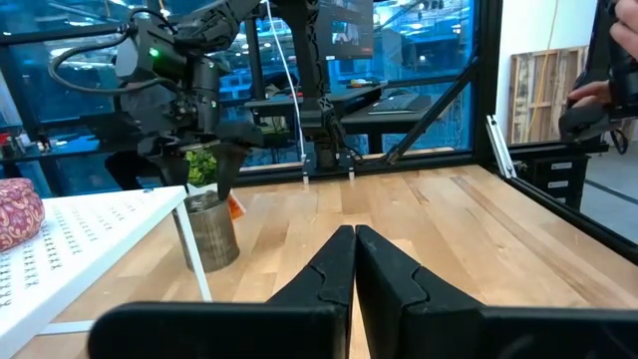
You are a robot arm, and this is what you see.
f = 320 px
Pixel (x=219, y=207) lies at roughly 45.1 cm from the camera.
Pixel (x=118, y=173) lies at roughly 247.8 cm from the camera.
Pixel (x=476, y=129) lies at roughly 74.7 cm from the camera.
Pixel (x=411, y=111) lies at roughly 118.6 cm from the camera.
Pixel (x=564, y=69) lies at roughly 316.0 cm from the camera.
